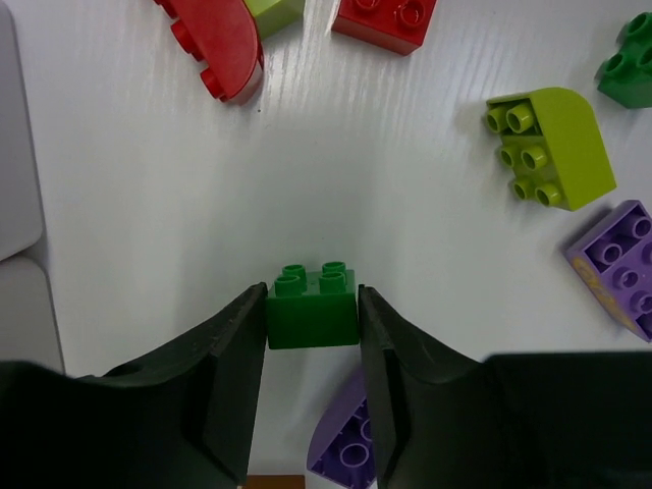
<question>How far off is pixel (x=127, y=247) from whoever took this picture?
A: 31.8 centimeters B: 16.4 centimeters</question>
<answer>B</answer>
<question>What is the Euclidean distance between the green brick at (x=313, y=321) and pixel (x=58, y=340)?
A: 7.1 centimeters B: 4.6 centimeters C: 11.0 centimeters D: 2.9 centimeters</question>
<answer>C</answer>
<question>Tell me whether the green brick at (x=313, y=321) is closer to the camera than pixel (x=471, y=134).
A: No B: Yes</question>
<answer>B</answer>
